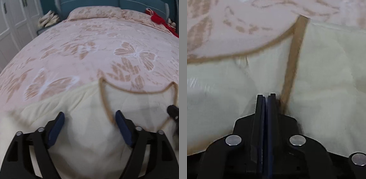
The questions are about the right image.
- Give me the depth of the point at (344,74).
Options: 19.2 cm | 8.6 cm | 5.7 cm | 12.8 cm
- 12.8 cm
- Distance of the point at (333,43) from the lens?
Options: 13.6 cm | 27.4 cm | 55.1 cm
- 13.6 cm
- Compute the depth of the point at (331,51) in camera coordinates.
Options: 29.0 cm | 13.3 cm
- 13.3 cm
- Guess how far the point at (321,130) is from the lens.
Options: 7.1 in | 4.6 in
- 4.6 in
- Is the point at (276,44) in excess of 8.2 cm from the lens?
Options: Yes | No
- Yes
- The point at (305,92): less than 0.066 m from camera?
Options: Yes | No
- No
